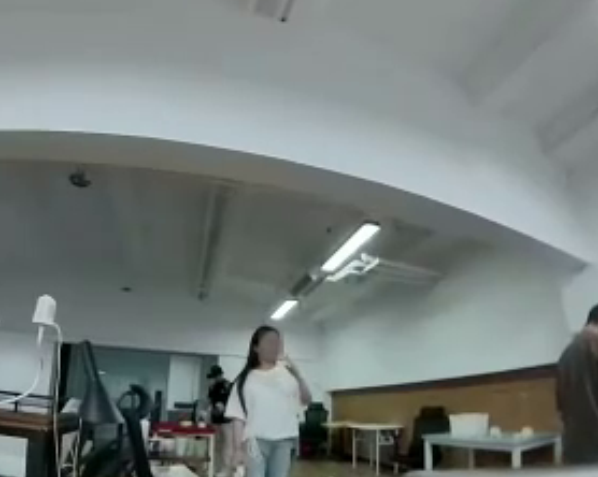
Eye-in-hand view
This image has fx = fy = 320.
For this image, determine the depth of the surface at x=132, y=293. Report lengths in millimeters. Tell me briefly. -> In camera coordinates, the surface at x=132, y=293 has a depth of 5225 mm.
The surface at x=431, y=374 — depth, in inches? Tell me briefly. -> From the lens, the surface at x=431, y=374 is about 157.4 in away.
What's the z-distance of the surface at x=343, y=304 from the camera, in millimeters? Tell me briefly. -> The surface at x=343, y=304 lies at roughly 6239 mm from the camera.
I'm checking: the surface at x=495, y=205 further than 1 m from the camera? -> Yes
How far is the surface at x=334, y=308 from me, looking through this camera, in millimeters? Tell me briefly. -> The distance from the camera to the surface at x=334, y=308 is 6389 mm.
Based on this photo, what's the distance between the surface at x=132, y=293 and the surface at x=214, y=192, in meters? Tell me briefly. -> Measured point to point, the surface at x=132, y=293 and the surface at x=214, y=192 are 2.921 m apart.
